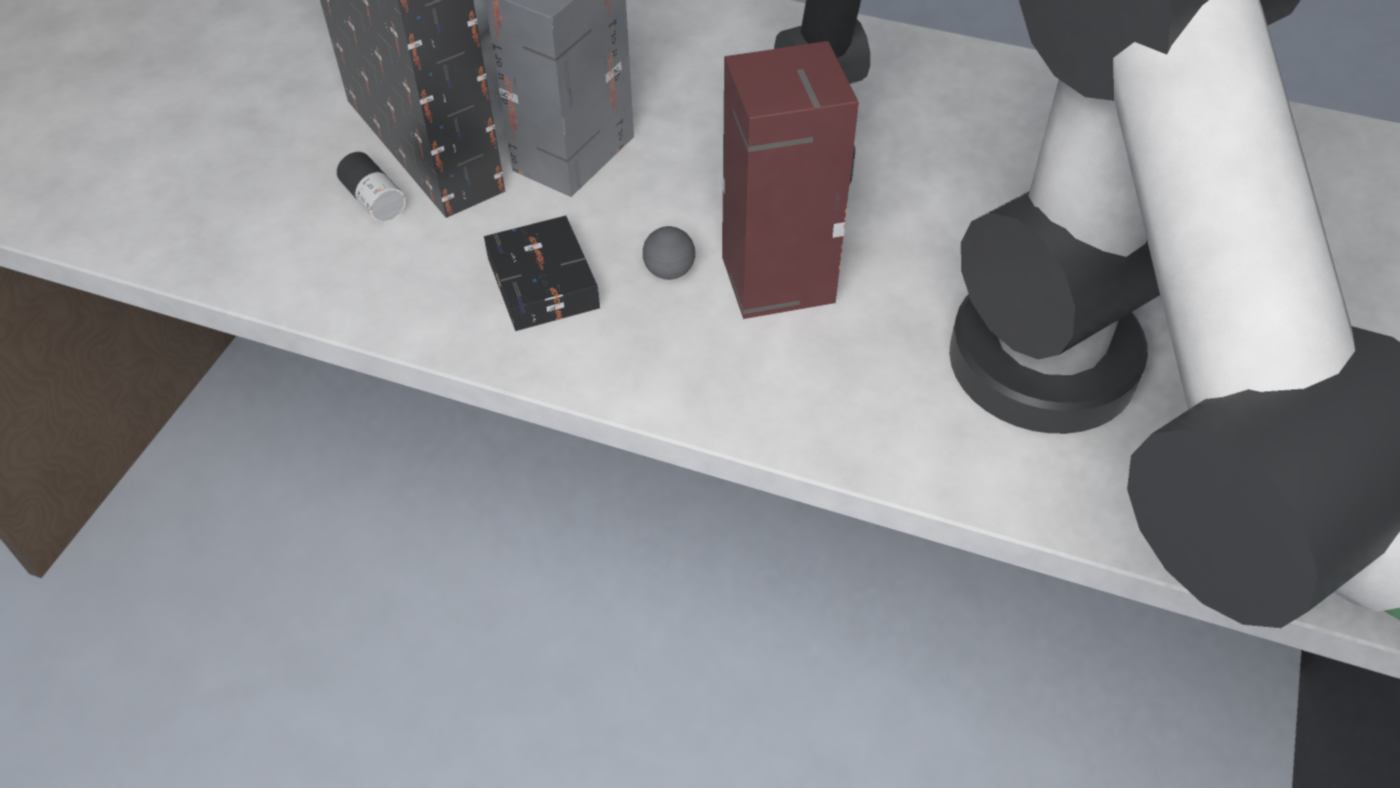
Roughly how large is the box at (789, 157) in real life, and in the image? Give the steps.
True size ≈ 20.7 cm
Edge pixels: (788, 310), (791, 46)
Apparent size = √((791 - 788)² + (310 - 46)²) = 264 px
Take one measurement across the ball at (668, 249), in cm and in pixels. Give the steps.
True size ≈ 4.2 cm
Edge pixels: (668, 226), (668, 279)
Apparent size = 279 - 226 = 53 px
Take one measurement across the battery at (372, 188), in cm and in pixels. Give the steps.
True size ≈ 6.9 cm
Edge pixels: (344, 157), (397, 215)
Apparent size = √((397 - 344)² + (215 - 157)²) = 79 px
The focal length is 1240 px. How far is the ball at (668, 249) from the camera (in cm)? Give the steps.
Distance from the camera = focal length × true size / apparent size = 1240 × 4.2 / 53 = 98.3 cm
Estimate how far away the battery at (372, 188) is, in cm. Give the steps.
Distance from the camera = focal length × true size / apparent size = 1240 × 6.9 / 79 = 108.3 cm
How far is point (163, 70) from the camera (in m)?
1.190
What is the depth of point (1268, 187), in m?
0.613
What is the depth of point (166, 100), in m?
1.160
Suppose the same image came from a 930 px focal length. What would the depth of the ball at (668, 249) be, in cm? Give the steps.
Distance from the camera = focal length × true size / apparent size = 930 × 4.2 / 53 = 73.7 cm
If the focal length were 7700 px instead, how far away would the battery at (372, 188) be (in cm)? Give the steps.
Distance from the camera = focal length × true size / apparent size = 7700 × 6.9 / 79 = 672.5 cm
